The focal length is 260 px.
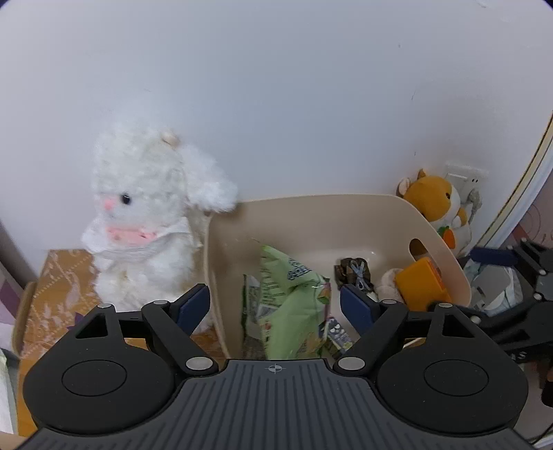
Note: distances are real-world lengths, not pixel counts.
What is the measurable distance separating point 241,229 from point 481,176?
0.466 meters

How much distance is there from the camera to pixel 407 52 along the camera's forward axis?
0.777 feet

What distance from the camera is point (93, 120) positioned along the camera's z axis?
0.220m

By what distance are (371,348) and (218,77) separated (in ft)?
0.887

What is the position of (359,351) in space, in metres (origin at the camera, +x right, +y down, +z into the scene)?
(0.024, 0.034, 0.066)

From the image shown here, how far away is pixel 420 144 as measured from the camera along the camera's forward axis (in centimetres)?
33.3

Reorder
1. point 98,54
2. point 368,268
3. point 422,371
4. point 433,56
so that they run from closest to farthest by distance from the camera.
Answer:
point 422,371 → point 98,54 → point 433,56 → point 368,268

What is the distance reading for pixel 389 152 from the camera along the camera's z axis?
335 mm

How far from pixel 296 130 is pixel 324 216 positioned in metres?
0.118

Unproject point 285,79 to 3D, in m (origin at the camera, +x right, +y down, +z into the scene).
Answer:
(0.009, -0.168, 0.246)

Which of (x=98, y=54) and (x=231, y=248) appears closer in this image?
(x=98, y=54)

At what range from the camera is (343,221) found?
0.353 m

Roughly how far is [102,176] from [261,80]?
0.186 metres

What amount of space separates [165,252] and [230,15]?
0.243 metres

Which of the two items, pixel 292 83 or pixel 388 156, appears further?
pixel 388 156

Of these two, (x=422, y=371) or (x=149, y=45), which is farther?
(x=149, y=45)

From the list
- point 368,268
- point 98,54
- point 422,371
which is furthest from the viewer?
point 368,268

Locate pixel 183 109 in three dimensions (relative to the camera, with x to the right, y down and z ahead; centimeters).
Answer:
(-10.1, -13.3, 24.4)

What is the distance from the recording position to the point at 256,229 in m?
0.318

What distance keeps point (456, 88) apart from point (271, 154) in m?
0.313

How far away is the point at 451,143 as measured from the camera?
1.127 feet

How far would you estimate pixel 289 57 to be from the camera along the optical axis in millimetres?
230

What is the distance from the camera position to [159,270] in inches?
8.68
